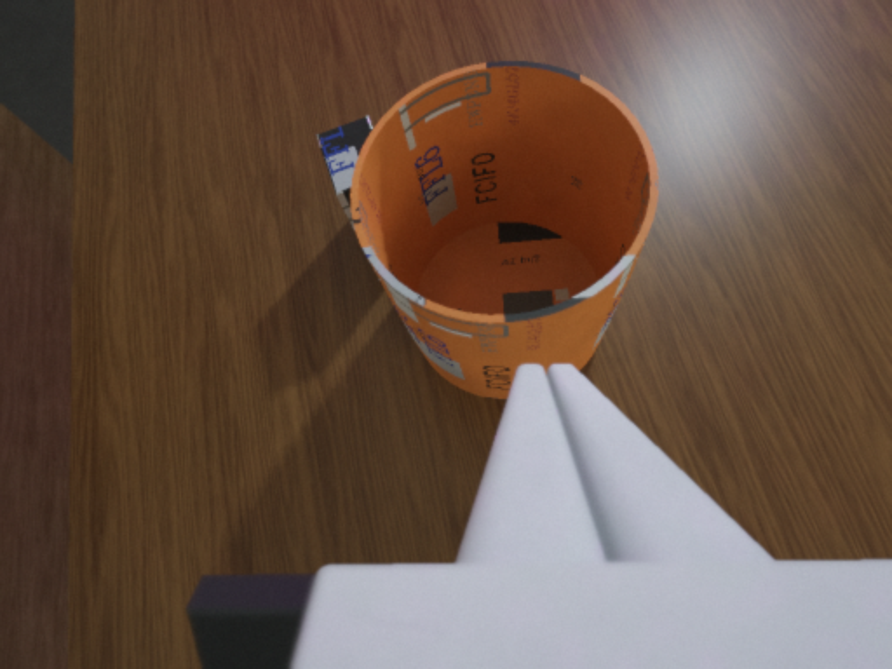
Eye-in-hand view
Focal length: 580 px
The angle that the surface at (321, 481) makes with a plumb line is 90°.
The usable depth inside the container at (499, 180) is 0.108m.
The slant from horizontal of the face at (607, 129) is 90°.
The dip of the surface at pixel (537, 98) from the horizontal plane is 90°.
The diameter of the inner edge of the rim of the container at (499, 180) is 0.100m.
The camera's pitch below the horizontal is 69°.
